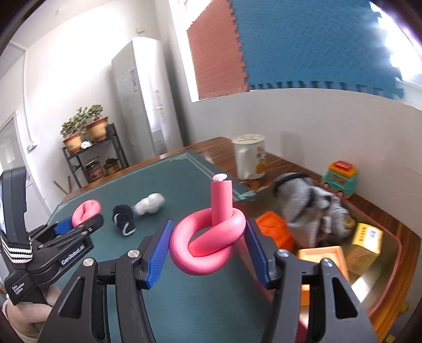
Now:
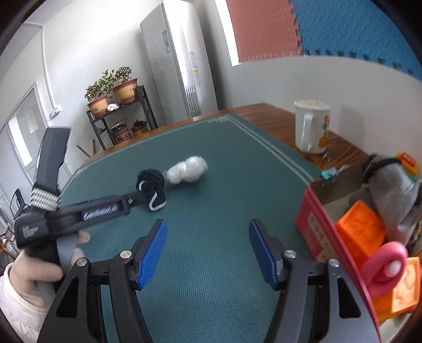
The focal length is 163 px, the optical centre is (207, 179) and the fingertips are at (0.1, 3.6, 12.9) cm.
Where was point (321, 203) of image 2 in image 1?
[246, 217]
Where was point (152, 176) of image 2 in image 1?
[124, 210]
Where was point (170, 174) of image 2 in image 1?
[137, 207]
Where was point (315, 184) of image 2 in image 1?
[236, 204]
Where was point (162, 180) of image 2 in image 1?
[131, 212]
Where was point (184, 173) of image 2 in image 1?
[146, 206]
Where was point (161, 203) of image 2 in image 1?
[132, 229]
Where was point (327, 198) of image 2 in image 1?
[255, 213]
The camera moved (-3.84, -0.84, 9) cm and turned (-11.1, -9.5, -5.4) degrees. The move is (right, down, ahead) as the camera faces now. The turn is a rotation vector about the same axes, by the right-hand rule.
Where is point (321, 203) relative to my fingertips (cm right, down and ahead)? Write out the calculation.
Same point in image 1: (246, 217)
Lens distortion: too large to triangulate
Depth by eye ~ 17.7 cm
Right of the camera ~ 15.4 cm
Down from the camera ~ 3.1 cm
From the fingertips = (right, down, depth) - fingertips = (15.4, 3.1, 17.7) - (0.1, 3.6, 12.9) = (15.3, -0.5, 4.8) cm
If I closed now, would that point be between the fingertips? no
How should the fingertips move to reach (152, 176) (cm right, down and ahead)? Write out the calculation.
Same point in image 1: (124, 210)
Lens distortion: too large to triangulate
Depth by eye ~ 27.4 cm
Right of the camera ~ -9.6 cm
Down from the camera ~ -0.6 cm
From the fingertips = (right, down, depth) - fingertips = (-9.6, -0.6, 27.4) - (0.1, 3.6, 12.9) = (-9.7, -4.2, 14.5) cm
If I closed now, would that point be between the fingertips? no
